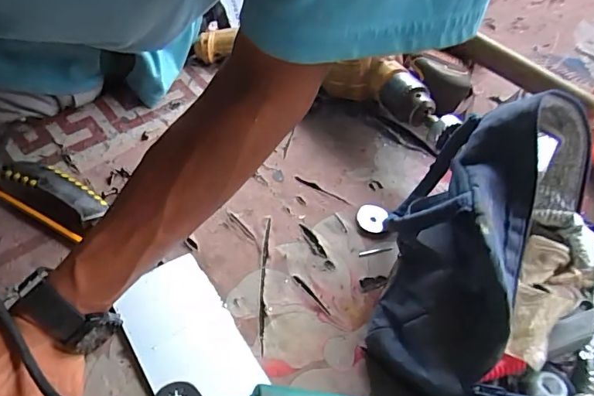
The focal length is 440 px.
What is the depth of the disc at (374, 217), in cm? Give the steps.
Edge pixels: (355, 218), (388, 218)
Real size ≈ 3.3 cm
Apparent size = 388 − 355 = 33 px
Depth = focal length × real size / apparent size = 440 × 3.3 / 33 = 44.0 cm
